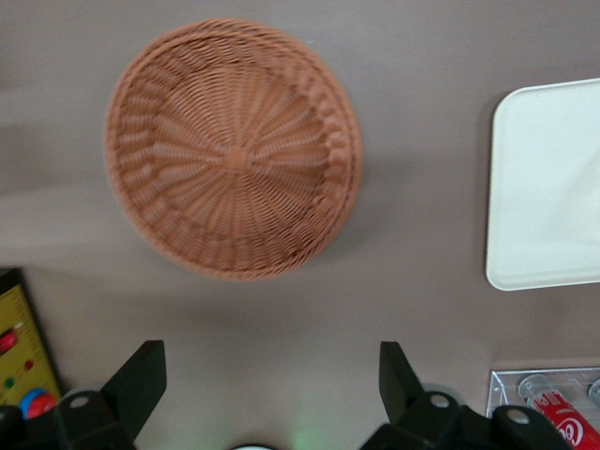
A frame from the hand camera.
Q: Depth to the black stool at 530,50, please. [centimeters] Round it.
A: This photo doesn't show any black stool.
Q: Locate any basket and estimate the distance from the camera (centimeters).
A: 232,160, 45 cm
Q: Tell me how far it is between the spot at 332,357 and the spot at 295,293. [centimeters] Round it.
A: 13 cm
